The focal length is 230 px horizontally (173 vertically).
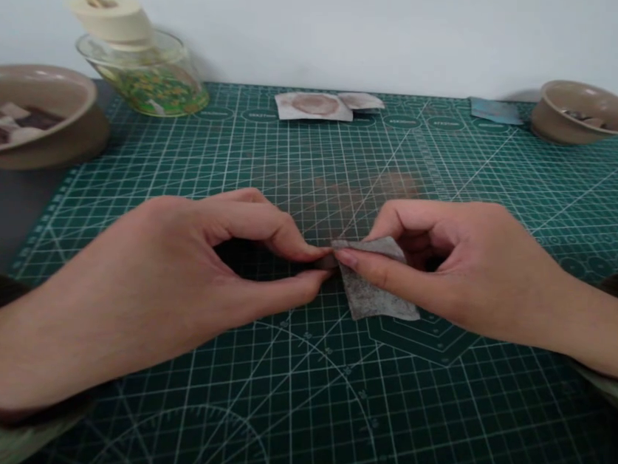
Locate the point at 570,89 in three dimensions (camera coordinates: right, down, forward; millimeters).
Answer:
(280, -203, 190)

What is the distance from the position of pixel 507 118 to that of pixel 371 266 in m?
0.31

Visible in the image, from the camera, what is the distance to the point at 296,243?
128mm

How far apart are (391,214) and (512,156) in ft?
0.70

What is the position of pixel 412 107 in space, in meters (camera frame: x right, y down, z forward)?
(0.119, -0.191, 0.238)

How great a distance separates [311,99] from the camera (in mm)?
230

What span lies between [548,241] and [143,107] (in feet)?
1.23

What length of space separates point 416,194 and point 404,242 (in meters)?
0.08

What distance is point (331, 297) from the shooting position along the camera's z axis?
6.00 inches

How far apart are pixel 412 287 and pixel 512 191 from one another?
183mm

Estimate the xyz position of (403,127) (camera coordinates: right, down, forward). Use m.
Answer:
(0.101, -0.148, 0.223)

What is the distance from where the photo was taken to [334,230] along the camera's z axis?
0.17 m

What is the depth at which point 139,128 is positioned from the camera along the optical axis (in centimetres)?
22.0

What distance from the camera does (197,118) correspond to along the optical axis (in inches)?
8.89

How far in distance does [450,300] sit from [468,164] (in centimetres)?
19.1

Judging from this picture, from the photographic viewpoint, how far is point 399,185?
0.623 ft

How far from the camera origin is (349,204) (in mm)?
182

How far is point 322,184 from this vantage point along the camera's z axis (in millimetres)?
192
